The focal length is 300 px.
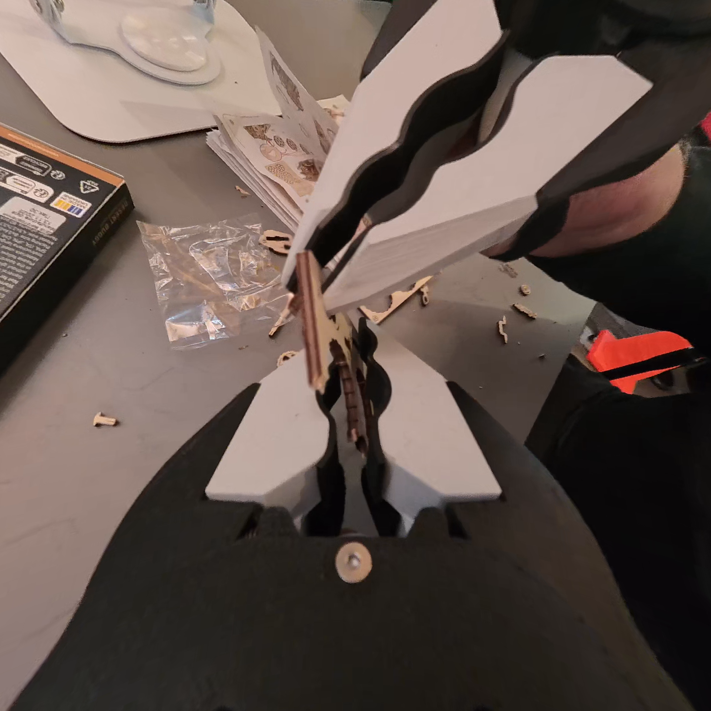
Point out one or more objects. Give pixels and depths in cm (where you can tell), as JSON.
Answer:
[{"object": "wooden scraps", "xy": [395, 303], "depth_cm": 26.3}, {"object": "bench", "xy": [96, 500], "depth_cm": 14.8}, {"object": "open instruction booklet", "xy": [277, 154], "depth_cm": 25.5}, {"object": "crumpled clear bag", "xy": [215, 277]}]

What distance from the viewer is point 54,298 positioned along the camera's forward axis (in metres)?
0.166

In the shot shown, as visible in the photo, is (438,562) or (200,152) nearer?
(438,562)

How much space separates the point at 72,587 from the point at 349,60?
557 millimetres

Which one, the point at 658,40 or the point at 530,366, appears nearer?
the point at 658,40

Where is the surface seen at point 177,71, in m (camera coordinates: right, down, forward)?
(-0.152, -0.244, 0.256)

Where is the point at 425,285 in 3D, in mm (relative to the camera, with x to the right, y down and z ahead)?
(67, -67, 287)

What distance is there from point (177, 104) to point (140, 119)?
0.120 feet

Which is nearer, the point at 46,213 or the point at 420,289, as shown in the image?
the point at 46,213

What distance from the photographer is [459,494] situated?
6.3 centimetres

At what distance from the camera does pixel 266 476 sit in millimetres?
67

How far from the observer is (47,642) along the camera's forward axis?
12.6cm

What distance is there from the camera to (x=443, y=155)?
11.8cm

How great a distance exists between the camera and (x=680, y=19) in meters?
0.073

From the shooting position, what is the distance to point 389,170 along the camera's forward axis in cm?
8.8

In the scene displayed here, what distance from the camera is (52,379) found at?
15.8cm

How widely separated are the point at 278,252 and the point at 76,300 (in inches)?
5.12

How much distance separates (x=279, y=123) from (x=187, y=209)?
129mm
